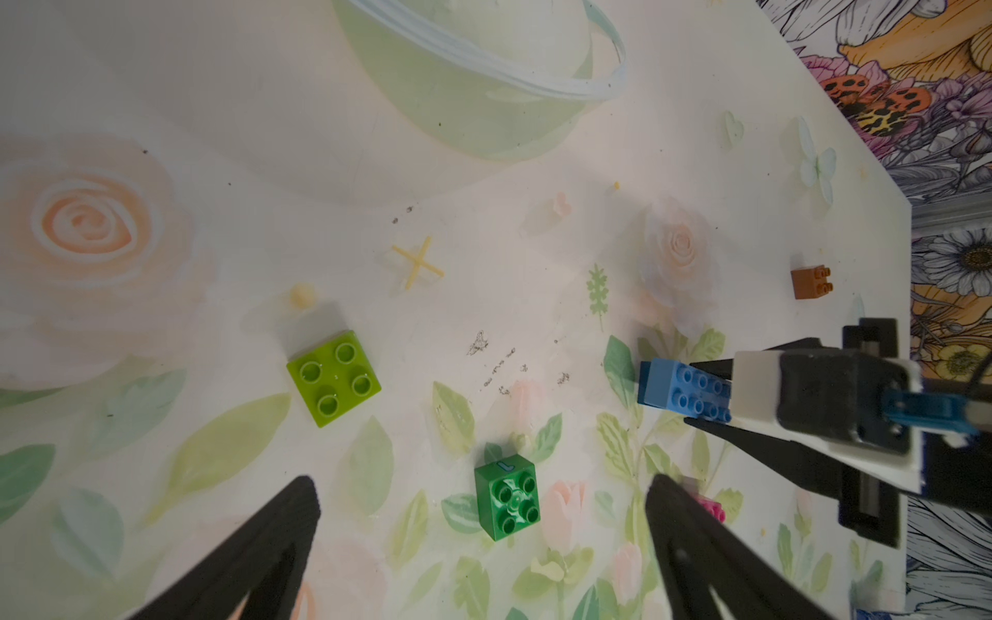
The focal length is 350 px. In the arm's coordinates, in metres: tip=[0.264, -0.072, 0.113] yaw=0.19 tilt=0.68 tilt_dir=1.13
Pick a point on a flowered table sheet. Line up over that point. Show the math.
Flowered table sheet: pixel (215, 169)
Where the gripper would land: (400, 409)
Offset right in the image ≈ -0.089 m
Offset up in the image ≈ 0.113 m
Image right, in the arm's axes = (cos(yaw), sin(yaw)) = (cos(0.19), sin(0.19)) = (0.982, 0.189)
Image up, in the arm's axes = (-sin(yaw), cos(yaw)) = (-0.189, 0.982)
Move = offset right × image right + offset up × image up = -0.089 × (0.982, 0.189) + 0.113 × (-0.189, 0.982) = (-0.109, 0.094) m
Goal = tip + move = (0.264, -0.072) + (-0.109, 0.094) = (0.155, 0.022) m
Distance to move = √((-0.109)² + 0.094²) = 0.144 m
Lined up before the move (within 0.02 m)? 0.144 ≥ 0.02, so no
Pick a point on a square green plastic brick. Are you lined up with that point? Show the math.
Square green plastic brick: pixel (332, 373)
Where the gripper would land: (400, 409)
Offset right in the image ≈ -0.036 m
Offset up in the image ≈ 0.023 m
Image right, in the arm's axes = (cos(yaw), sin(yaw)) = (cos(0.19), sin(0.19)) = (0.982, 0.189)
Image up, in the arm's axes = (-sin(yaw), cos(yaw)) = (-0.189, 0.982)
Move = offset right × image right + offset up × image up = -0.036 × (0.982, 0.189) + 0.023 × (-0.189, 0.982) = (-0.040, 0.016) m
Goal = tip + move = (0.264, -0.072) + (-0.040, 0.016) = (0.224, -0.056) m
Distance to move = √((-0.040)² + 0.016²) = 0.043 m
Lined up (within 0.02 m)? 0.043 ≥ 0.02, so no
